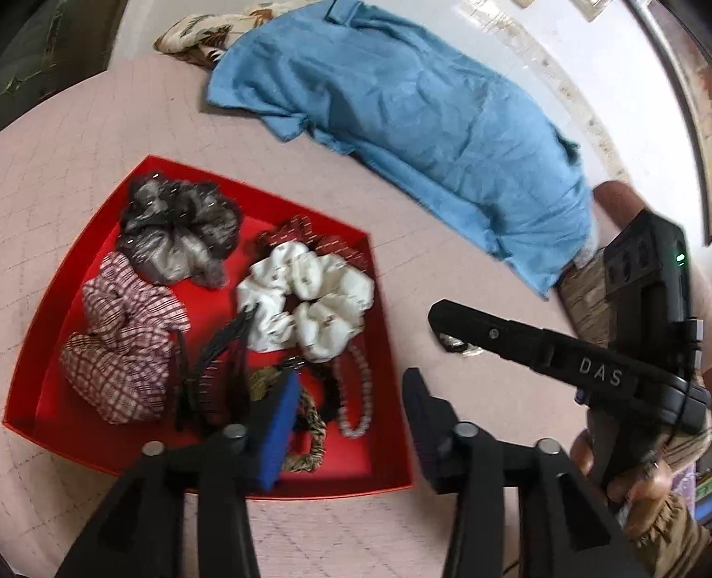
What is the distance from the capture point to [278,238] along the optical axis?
219 mm

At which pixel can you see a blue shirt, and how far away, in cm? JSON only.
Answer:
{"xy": [400, 111], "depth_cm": 45.6}

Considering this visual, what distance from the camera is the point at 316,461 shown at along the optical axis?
14.7 centimetres

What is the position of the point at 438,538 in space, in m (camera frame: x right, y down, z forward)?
(0.067, 0.198, 0.156)

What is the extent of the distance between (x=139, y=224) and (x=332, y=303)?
14.0 cm

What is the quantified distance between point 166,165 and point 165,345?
0.563ft

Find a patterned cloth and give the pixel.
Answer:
(200,31)

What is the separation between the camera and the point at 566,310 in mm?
765

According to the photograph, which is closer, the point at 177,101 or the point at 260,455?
the point at 260,455

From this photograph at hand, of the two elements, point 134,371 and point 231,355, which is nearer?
point 134,371

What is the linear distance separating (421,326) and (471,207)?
0.405 m

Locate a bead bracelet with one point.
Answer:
(356, 394)

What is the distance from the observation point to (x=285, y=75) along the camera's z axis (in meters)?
0.393

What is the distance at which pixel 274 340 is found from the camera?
0.590ft

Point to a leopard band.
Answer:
(310, 436)

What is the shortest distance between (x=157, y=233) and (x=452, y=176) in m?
0.546

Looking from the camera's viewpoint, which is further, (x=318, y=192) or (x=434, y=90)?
(x=434, y=90)

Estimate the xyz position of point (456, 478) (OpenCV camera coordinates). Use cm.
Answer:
(2.8, 5.1, 6.2)

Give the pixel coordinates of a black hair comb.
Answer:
[214,362]

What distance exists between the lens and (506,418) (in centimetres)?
29.6

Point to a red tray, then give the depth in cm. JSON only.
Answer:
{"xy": [392, 449], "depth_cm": 17.2}

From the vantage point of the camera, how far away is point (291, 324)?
183mm

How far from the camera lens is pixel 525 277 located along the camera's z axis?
2.133ft
